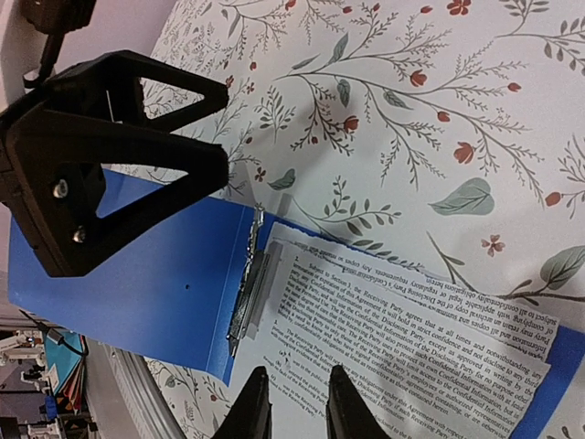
Question: ok so the metal clip at (249, 286) and the files at (411, 334), which one is further away from the camera in this shot
Answer: the metal clip

Question: Between the blue cover at (129, 293) and the metal clip at (249, 286), how far is it (centimetres)?
Answer: 10.9 centimetres

Question: What's the distance from my viewpoint to the blue cover at (129, 293) (centimetres)?
Answer: 23.5 centimetres

Question: Distance from camera: which is greater, the surface at (90, 305) or the surface at (381, 129)?
Answer: the surface at (90, 305)

Question: distance from camera to the surface at (379, 378) (centimetres)?
Answer: 15.5 centimetres

Question: What's the spatial distance between the surface at (381, 129) and the surface at (532, 11) (centimetres)?
Answer: 12.4 centimetres

